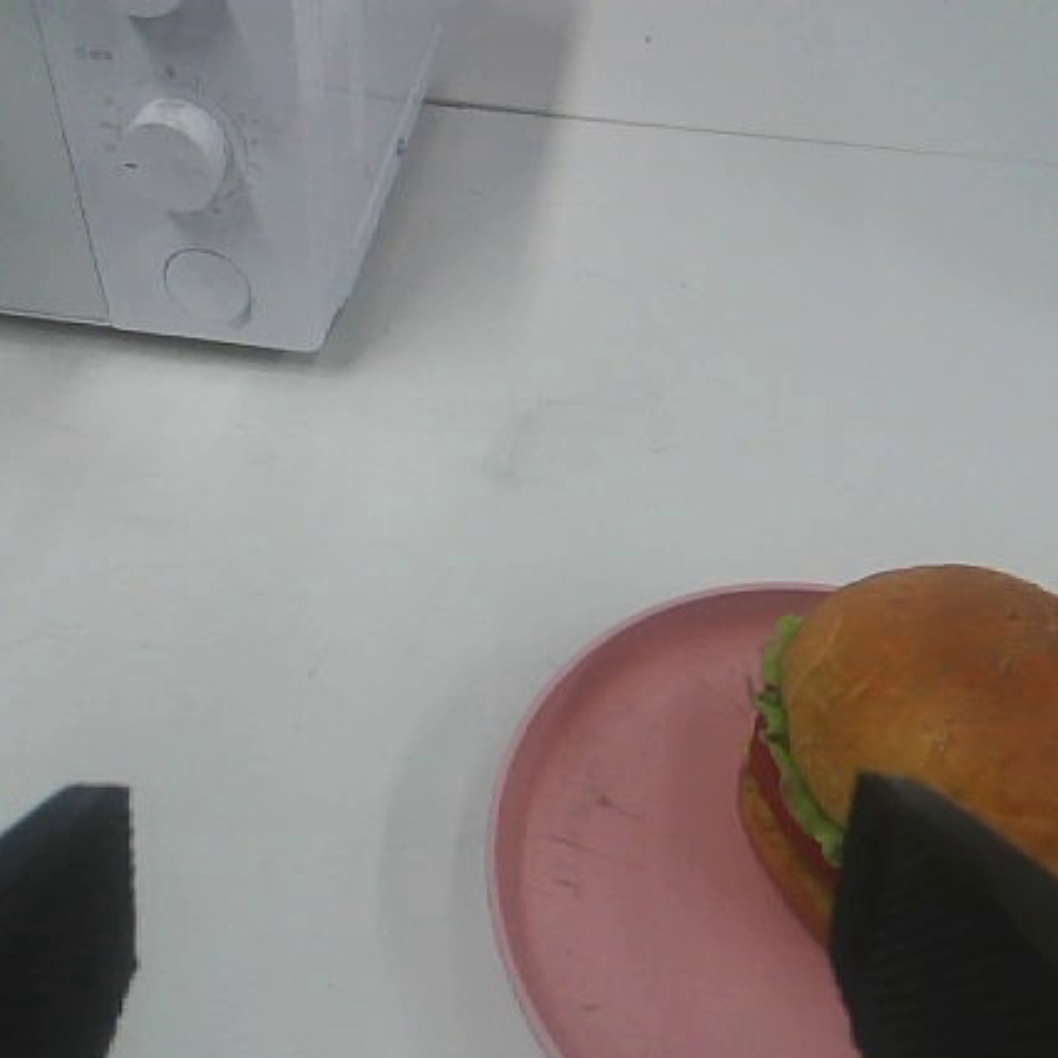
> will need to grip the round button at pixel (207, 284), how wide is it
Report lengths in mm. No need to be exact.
Probably around 36 mm.
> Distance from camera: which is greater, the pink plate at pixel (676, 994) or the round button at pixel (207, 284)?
The round button lies farther out.
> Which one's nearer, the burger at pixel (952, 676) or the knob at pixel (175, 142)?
The burger, it seems.
